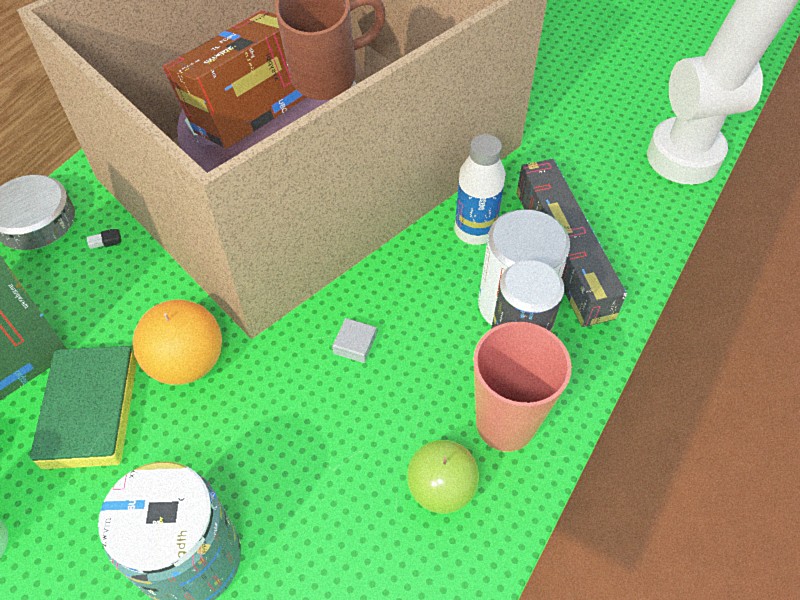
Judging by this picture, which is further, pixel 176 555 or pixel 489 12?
pixel 489 12

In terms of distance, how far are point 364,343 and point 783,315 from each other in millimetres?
1304

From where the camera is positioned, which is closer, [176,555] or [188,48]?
[176,555]

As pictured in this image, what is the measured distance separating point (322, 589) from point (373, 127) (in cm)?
39.5

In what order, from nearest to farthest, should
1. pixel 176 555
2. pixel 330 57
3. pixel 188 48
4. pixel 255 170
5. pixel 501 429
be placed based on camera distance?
pixel 176 555 → pixel 255 170 → pixel 501 429 → pixel 330 57 → pixel 188 48

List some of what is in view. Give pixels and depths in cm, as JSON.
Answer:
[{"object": "jar", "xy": [170, 533], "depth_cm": 51.6}, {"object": "box", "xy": [586, 256], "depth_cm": 74.4}]

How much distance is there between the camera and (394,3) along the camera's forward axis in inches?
35.74

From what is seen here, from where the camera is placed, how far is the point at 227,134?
0.726 meters

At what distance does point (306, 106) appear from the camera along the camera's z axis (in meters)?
0.880

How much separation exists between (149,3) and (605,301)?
0.549 meters

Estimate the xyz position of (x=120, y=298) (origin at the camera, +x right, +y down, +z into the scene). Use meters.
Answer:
(-0.288, -0.002, 0.771)

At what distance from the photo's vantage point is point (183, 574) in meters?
0.524

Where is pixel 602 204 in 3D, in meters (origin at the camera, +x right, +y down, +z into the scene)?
(0.229, -0.108, 0.845)

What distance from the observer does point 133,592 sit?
0.606 metres

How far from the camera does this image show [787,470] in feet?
4.805

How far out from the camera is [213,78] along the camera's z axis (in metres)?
0.693

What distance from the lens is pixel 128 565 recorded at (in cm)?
50.5

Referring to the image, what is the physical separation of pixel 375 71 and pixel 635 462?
93.7cm
